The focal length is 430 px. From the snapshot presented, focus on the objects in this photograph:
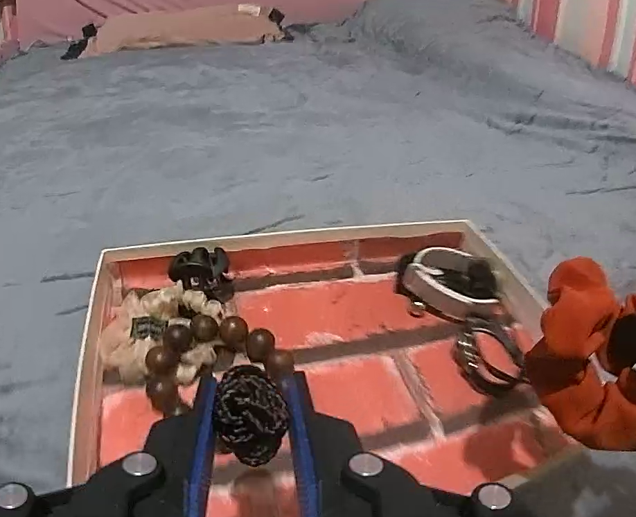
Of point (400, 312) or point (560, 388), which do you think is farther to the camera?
point (400, 312)

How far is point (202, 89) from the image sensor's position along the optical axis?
2.524ft

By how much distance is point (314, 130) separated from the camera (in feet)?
2.055

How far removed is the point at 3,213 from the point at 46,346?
237mm

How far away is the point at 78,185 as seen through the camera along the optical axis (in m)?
0.450

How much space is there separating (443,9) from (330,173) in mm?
1239

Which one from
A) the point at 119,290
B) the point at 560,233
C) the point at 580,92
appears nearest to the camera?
the point at 119,290

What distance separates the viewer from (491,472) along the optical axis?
0.731 ft

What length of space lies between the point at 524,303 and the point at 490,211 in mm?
191

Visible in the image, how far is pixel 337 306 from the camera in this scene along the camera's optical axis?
0.328 meters

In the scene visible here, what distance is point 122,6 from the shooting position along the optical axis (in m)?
1.335

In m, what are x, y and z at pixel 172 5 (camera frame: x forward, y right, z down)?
(1.393, -0.528, -1.005)

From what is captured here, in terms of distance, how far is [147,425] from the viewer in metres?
0.224

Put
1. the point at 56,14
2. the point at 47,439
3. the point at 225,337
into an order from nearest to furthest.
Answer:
the point at 47,439
the point at 225,337
the point at 56,14

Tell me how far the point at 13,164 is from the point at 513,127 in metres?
0.851

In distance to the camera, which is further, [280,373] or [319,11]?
[319,11]

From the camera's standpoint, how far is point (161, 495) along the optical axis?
64 millimetres

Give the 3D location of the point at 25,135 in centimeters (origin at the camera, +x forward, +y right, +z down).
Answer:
(57.0, -47.8, -21.4)

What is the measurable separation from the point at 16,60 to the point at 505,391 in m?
1.603

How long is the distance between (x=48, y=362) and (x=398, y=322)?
259mm

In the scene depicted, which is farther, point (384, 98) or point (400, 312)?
point (384, 98)

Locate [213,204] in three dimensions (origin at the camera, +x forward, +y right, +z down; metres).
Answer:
(0.435, -0.109, -0.057)

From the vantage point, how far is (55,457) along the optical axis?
194 mm
